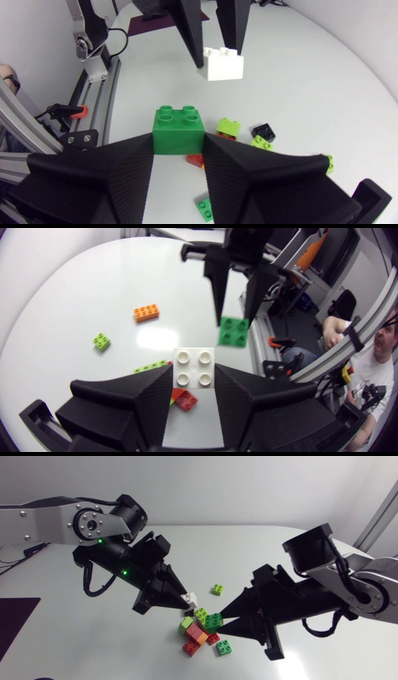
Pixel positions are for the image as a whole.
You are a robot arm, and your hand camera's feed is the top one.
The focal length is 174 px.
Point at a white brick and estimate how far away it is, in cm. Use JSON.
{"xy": [222, 65], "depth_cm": 13.1}
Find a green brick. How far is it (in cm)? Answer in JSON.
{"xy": [179, 128], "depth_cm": 10.3}
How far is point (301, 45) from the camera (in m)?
0.476
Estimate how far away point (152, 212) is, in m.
0.212
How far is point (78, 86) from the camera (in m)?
1.698
